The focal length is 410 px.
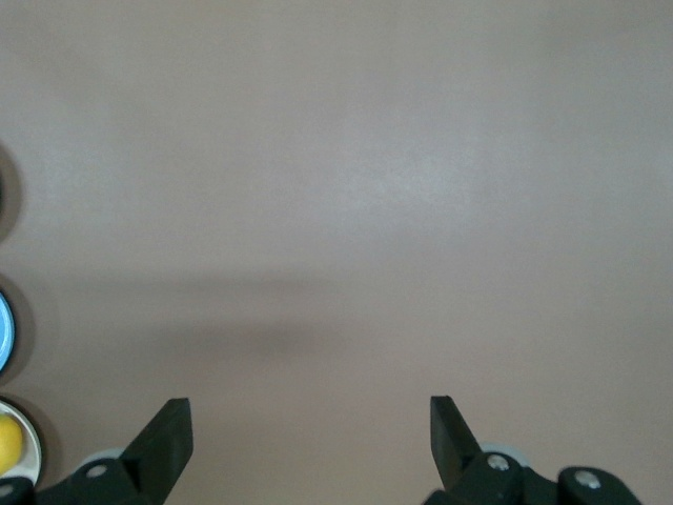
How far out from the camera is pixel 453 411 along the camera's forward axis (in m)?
0.134

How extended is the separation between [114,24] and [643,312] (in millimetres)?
882

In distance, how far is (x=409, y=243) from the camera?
23.78 inches

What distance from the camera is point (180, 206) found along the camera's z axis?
595 mm

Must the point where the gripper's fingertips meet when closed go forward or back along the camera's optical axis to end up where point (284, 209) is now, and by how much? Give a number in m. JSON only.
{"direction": "forward", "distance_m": 0.434}

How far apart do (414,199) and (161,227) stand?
14.78 inches

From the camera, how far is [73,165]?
58.6cm

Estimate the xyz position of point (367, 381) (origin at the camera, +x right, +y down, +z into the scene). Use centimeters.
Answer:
(4.3, 19.5, 62.3)

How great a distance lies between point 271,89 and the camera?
577 millimetres

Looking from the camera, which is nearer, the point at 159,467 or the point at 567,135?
the point at 159,467

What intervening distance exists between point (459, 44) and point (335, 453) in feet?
2.089

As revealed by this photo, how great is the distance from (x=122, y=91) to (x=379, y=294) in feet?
1.551

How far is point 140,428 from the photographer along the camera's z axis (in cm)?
62.9

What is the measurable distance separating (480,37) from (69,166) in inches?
24.28

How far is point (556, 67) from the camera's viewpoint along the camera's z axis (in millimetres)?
574

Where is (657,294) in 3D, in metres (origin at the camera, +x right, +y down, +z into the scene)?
(0.481, 0.060, 0.609)

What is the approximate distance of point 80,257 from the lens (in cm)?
60.1

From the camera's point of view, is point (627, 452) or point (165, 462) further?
point (627, 452)

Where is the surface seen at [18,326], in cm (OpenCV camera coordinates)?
(-48.4, 10.9, 60.8)

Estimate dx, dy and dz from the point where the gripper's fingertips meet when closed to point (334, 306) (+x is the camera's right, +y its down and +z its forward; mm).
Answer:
(4, 19, 450)

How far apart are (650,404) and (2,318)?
96.9cm

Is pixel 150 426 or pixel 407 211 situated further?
pixel 407 211

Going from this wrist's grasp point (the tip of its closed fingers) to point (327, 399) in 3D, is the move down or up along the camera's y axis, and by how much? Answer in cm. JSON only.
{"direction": "down", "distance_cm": 16.4}

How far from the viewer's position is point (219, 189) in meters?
0.594

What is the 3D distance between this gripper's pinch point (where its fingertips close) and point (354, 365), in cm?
47.2
